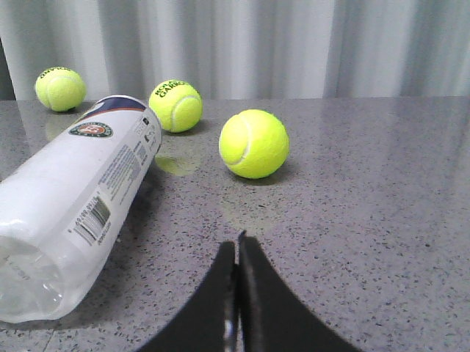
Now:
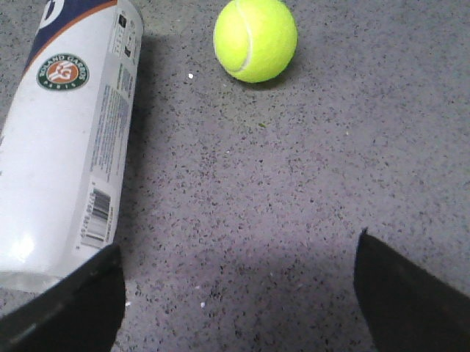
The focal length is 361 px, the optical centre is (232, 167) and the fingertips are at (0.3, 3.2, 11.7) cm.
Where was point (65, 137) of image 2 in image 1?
[83, 158]
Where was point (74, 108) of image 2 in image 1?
[95, 146]
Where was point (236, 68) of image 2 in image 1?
[238, 159]
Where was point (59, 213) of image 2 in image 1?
[61, 197]
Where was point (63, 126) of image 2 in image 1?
[83, 152]
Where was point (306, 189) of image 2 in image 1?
[309, 249]
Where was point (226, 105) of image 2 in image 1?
[228, 194]
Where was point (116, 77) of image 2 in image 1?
[134, 145]
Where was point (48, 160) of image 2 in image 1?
[64, 166]
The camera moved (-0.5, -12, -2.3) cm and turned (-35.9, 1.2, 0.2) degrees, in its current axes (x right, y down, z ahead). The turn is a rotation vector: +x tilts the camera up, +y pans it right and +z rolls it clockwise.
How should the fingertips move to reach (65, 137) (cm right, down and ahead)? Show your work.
Same point in image 1: (83, 158)
Lens distortion: small
Without the rotation = (83, 158) rotated by (35.9, -1.2, -0.2) degrees = (33, -109)
Parallax in y = -109 - 137 = -246 px
Pixels from centre = -109 - 167 = -276 px
Depth = (focal length × move down - pixels from centre × move ahead) / parallax = (361 × (-12) - (-276) × (-2.3)) / (-246) = (-4332 - 634.8) / (-246) = -4966.8 / (-246) = 20.2 cm
Right of the camera = (x - centre x) × depth / focal length = (65 - 232) × 20.2 / 361 = -9.3 cm
Down from the camera = (y - centre y) × depth / focal length = (137 - 167) × 20.2 / 361 = -1.7 cm
From the fingertips = (right, down, depth) - fingertips = (-9.3, -1.7, 20.2) - (0.3, 3.2, 11.7) = (-9.6, -4.9, 8.5) cm
Would the fingertips close on that exact spot? no
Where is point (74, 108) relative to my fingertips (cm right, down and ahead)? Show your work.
Same point in image 1: (95, 146)
Lens distortion: small
Without the rotation = (95, 146) rotated by (35.9, -1.2, -0.2) degrees = (44, -129)
Parallax in y = -129 - 108 = -237 px
Pixels from centre = -129 - 167 = -296 px
Depth = (focal length × move down - pixels from centre × move ahead) / parallax = (361 × (-12) - (-296) × (-2.3)) / (-237) = (-4332 - 680.8) / (-237) = -5012.8 / (-237) = 21.2 cm
Right of the camera = (x - centre x) × depth / focal length = (74 - 232) × 21.2 / 361 = -9.3 cm
Down from the camera = (y - centre y) × depth / focal length = (108 - 167) × 21.2 / 361 = -3.5 cm
From the fingertips = (right, down, depth) - fingertips = (-9.3, -3.5, 21.2) - (0.3, 3.2, 11.7) = (-9.6, -6.7, 9.5) cm
Would the fingertips close on that exact spot? no
